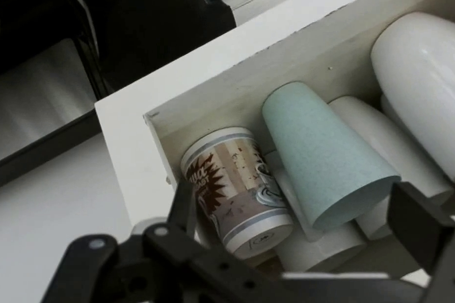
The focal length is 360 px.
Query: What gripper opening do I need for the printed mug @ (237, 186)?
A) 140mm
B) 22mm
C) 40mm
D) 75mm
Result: D
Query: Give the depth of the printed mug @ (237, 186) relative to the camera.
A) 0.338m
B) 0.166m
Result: A
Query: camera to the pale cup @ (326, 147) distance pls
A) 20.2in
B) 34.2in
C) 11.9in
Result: C
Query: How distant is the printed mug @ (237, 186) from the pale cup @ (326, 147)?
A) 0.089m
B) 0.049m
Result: A
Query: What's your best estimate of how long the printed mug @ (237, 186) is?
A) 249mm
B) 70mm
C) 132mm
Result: C
